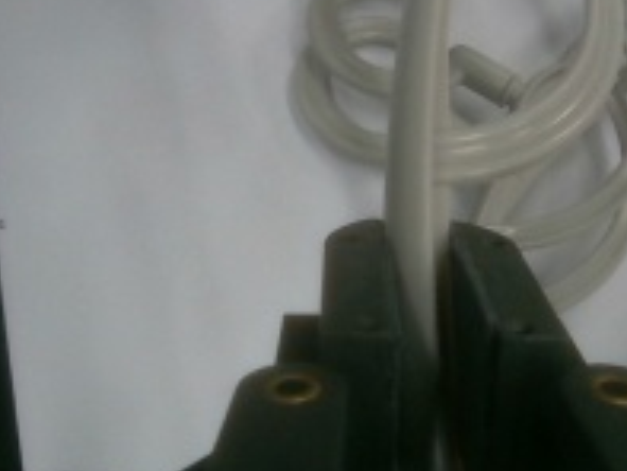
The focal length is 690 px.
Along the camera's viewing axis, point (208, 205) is 233 mm out.
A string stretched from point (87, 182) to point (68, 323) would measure 46 mm.
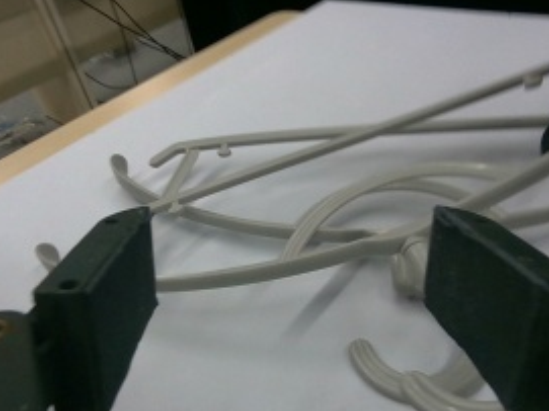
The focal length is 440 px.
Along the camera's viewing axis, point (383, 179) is 278 mm out.
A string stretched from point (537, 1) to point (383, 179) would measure 806 mm.
